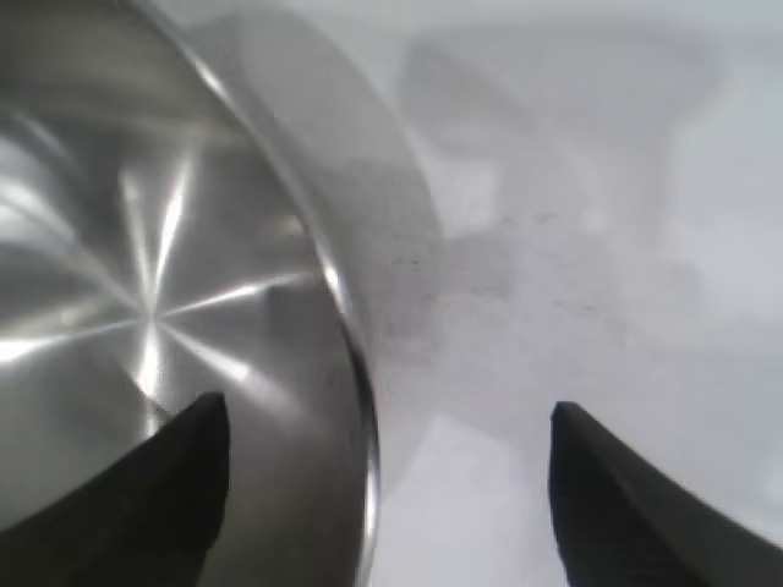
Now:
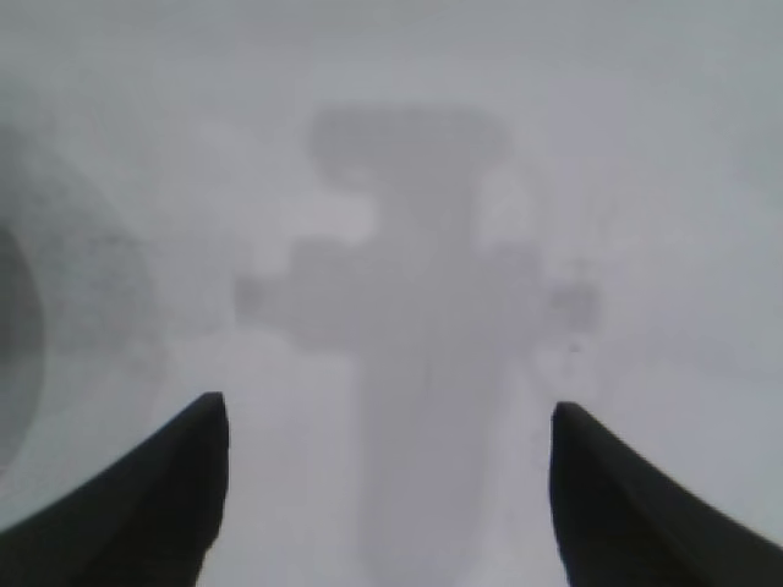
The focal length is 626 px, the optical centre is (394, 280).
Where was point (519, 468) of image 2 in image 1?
out of view
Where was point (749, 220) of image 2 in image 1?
out of view
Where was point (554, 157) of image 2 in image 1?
out of view
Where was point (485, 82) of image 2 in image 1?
out of view
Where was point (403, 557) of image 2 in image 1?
out of view
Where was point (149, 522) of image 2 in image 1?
on the gripper
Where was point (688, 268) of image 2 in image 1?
out of view
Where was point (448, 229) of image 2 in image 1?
out of view
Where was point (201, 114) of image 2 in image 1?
out of view
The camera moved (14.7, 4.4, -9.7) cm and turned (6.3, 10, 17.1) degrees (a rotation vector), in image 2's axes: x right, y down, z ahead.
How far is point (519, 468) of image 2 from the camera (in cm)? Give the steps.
Match in image 1: out of view, so can't triangulate
Depth ≈ 29.1 cm
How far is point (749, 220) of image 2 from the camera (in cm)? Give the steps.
Match in image 1: out of view, so can't triangulate
Depth ≈ 26.6 cm
